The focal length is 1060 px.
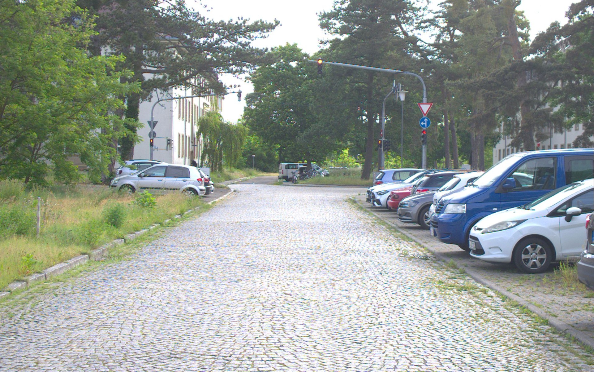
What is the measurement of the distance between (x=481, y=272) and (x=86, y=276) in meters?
6.24

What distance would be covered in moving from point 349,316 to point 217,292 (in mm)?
2501

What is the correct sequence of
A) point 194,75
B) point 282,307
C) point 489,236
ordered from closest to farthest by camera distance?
point 282,307 < point 489,236 < point 194,75

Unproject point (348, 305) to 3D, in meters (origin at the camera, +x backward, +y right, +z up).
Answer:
(-11.85, 0.59, -1.37)

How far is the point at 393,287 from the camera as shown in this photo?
14.2 metres

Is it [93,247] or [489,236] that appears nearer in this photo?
[489,236]

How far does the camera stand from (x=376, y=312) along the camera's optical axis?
11529 mm

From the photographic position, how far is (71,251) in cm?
1707

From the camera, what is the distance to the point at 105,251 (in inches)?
739

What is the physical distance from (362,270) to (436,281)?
4.31ft

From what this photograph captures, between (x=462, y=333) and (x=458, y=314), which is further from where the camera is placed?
(x=458, y=314)

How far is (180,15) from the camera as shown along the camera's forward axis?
6564cm

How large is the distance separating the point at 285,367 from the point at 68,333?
2571mm

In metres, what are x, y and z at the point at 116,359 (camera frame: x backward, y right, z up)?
(-8.56, -1.44, -1.42)

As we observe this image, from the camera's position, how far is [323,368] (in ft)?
27.1

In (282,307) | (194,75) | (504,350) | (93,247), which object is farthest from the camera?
(194,75)

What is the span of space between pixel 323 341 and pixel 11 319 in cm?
375

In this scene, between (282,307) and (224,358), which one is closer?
(224,358)

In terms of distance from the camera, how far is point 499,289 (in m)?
14.6

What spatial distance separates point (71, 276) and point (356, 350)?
7.45 m

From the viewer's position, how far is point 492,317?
11.8 m

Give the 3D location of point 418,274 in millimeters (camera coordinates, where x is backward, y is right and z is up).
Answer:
(-16355, 1903, -1414)

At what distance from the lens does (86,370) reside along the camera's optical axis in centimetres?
811
